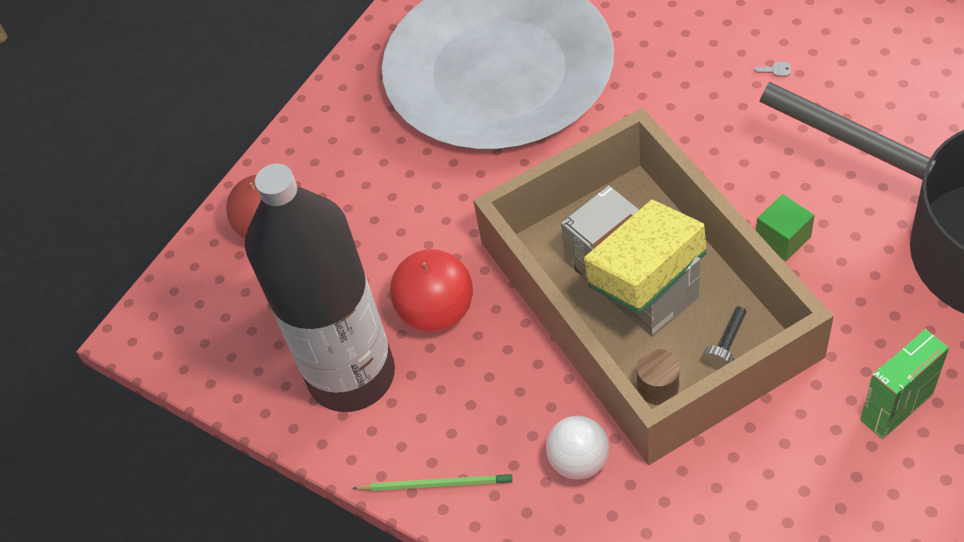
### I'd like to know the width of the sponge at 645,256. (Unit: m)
0.07

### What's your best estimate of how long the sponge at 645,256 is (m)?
0.11

